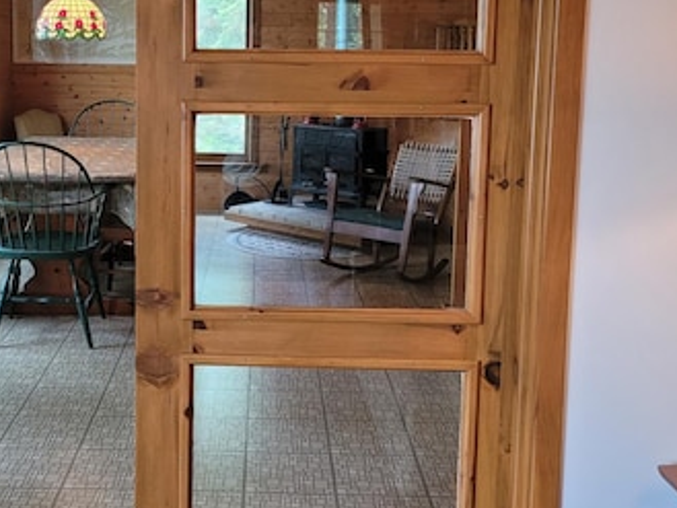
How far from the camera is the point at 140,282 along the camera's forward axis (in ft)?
6.25

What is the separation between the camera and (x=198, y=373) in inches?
78.1

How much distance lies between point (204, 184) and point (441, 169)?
522 millimetres

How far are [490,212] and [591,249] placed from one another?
0.69 feet

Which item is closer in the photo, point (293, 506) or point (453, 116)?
point (453, 116)

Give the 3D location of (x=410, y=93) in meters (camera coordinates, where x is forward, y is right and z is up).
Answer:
(1.86, 0.15, 0.33)

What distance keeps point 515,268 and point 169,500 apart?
91 cm

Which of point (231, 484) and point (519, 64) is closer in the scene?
point (519, 64)

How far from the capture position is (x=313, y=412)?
2.30 m

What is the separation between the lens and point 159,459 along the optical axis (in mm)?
2001

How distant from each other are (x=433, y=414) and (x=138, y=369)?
690mm

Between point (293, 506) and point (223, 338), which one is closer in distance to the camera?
point (223, 338)

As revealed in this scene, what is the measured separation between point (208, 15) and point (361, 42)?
32cm

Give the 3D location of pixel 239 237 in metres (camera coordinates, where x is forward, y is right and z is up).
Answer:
(2.06, -0.23, 0.04)

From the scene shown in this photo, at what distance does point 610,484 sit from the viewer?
6.62 feet

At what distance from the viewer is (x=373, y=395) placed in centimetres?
211

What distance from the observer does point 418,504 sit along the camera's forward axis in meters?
2.24

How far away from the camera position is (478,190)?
6.32ft

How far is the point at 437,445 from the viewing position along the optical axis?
2.16 metres

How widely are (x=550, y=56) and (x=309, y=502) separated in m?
1.30

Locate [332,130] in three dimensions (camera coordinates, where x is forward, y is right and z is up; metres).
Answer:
(2.03, -0.01, 0.28)
